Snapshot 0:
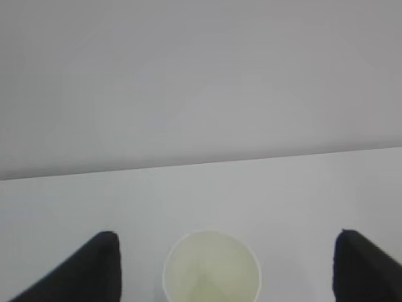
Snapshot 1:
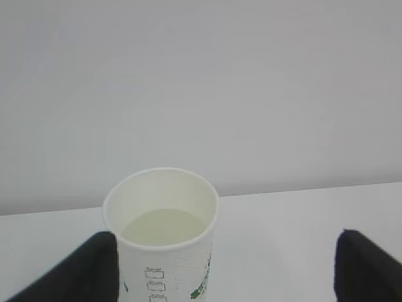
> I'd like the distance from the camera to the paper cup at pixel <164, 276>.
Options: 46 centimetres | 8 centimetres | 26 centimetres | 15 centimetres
26 centimetres
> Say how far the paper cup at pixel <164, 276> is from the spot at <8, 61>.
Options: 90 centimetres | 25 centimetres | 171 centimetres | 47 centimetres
25 centimetres
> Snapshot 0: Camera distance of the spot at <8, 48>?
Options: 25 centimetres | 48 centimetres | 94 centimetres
48 centimetres
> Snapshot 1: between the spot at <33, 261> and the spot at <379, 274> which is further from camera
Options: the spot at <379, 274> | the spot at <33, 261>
the spot at <33, 261>
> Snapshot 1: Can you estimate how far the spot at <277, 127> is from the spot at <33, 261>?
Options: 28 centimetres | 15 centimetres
28 centimetres
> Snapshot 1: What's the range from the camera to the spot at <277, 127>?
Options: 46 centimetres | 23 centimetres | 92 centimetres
46 centimetres
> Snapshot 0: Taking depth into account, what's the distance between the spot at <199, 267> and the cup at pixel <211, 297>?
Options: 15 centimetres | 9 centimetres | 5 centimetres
5 centimetres
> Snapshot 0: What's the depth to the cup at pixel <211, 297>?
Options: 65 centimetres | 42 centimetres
42 centimetres
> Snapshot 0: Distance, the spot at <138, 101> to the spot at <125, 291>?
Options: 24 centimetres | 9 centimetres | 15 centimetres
24 centimetres
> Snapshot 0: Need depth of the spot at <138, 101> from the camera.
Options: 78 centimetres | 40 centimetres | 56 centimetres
56 centimetres
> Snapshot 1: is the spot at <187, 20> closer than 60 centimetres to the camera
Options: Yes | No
Yes
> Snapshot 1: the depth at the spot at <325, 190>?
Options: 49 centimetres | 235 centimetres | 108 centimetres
49 centimetres
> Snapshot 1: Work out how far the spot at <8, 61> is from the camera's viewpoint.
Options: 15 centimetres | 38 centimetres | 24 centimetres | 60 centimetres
38 centimetres
